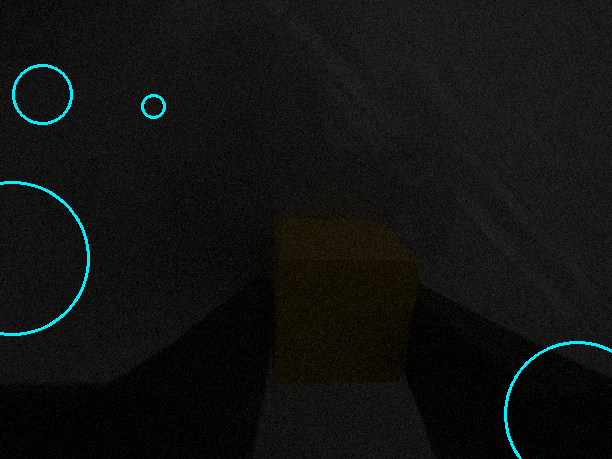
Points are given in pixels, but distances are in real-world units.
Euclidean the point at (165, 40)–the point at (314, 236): 6.2 cm
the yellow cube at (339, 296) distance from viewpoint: 8.7 cm
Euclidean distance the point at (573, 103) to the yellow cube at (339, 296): 9.0 cm
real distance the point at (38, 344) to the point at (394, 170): 11.7 cm
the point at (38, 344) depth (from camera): 12.0 cm
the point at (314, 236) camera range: 10.1 cm
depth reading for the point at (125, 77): 10.3 cm
